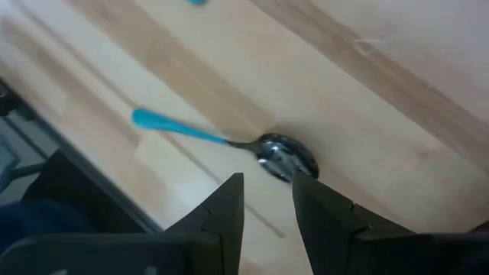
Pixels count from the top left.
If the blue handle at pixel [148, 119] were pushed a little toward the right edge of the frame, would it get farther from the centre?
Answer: no
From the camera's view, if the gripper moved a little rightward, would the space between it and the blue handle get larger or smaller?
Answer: larger
